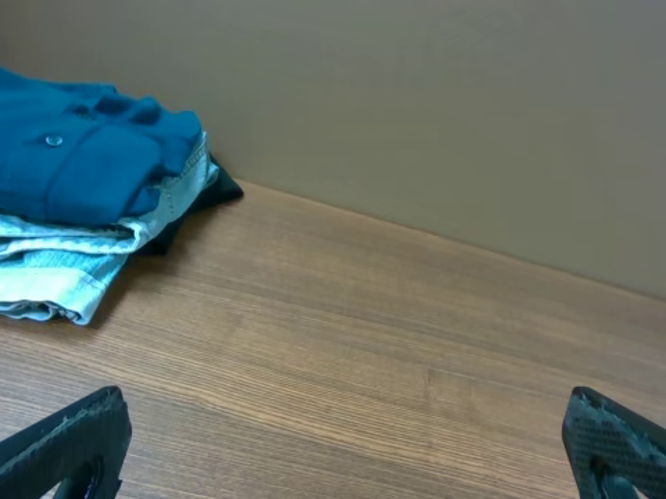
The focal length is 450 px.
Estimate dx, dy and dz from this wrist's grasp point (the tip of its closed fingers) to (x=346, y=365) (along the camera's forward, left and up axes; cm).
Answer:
(27.0, -0.8, -6.0)

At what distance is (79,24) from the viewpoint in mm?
571

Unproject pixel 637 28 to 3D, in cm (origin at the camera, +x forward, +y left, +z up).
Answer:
(47.8, -33.5, 24.3)

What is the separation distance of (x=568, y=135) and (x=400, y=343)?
349 mm

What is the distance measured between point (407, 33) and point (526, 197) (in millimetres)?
259

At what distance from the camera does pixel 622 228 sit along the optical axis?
1.929 feet

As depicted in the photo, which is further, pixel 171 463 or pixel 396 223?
pixel 396 223

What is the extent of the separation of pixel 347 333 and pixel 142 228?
0.194 meters

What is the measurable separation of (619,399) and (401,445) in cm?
24.3

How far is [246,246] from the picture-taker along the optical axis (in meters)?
0.487

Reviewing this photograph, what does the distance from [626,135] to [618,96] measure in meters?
0.050

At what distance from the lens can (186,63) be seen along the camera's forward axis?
574 millimetres

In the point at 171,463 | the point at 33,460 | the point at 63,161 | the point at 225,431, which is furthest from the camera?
the point at 63,161

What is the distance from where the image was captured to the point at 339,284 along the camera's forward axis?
0.465 m

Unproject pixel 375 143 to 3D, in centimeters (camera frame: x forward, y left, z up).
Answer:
(58.6, -5.5, 13.8)

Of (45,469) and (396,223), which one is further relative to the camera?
(396,223)

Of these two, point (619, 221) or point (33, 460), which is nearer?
point (33, 460)

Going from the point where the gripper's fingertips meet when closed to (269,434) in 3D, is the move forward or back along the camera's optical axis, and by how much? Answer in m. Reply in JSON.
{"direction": "forward", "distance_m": 0.199}

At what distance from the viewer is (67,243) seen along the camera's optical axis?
13.96 inches

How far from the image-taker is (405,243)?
58.6 centimetres

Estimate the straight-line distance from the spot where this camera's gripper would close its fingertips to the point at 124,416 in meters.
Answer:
0.047

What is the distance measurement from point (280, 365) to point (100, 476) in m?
0.266

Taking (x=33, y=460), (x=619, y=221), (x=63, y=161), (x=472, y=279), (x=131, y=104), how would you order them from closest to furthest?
(x=33, y=460) → (x=63, y=161) → (x=131, y=104) → (x=472, y=279) → (x=619, y=221)

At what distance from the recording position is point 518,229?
0.612 metres

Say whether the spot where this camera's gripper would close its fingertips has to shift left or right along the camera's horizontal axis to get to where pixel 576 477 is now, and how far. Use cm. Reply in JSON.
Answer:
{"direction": "right", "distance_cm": 4.7}

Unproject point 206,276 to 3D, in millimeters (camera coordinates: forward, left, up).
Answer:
(424, 118, -25)

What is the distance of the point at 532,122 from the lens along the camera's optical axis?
542mm
